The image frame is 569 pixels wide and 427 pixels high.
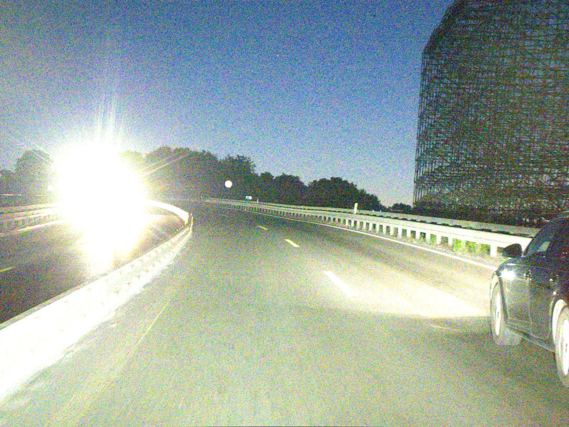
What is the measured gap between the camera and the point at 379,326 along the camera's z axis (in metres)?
14.3

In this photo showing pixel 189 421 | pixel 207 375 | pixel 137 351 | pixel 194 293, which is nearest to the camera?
pixel 189 421

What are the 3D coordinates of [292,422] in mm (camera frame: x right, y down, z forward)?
(56, 1396, 8205)

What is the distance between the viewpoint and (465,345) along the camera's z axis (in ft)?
41.2

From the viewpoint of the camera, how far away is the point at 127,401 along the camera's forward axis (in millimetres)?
9027

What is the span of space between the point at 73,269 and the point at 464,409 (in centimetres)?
1661

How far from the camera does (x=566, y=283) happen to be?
10.1m

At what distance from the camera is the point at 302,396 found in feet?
30.5

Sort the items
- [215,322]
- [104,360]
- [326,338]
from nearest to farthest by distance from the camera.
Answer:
[104,360] → [326,338] → [215,322]

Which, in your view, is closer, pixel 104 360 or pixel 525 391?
pixel 525 391

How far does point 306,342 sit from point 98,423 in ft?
15.3

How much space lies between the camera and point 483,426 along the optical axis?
8183 millimetres

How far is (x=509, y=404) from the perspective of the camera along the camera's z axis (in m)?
9.06

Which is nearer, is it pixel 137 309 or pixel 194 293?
pixel 137 309

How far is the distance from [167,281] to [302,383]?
457 inches

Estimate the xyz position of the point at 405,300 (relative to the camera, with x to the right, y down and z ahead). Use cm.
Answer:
(178, 127, 1789)

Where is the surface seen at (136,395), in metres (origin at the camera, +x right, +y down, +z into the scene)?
(-1.13, 1.38, 9.31)

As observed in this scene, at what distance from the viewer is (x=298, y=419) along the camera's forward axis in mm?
8242

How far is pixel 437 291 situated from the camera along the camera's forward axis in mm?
19571

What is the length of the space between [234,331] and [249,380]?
349 centimetres

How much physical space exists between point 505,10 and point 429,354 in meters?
59.7

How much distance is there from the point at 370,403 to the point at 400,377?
136 centimetres

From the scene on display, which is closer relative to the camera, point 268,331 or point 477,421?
point 477,421
